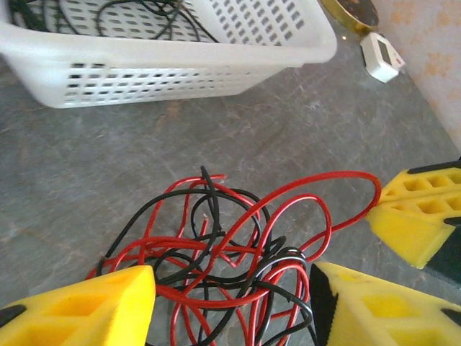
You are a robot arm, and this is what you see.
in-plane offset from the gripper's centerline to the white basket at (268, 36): 37 mm to the right and 73 mm up.
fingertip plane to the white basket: 246 mm.
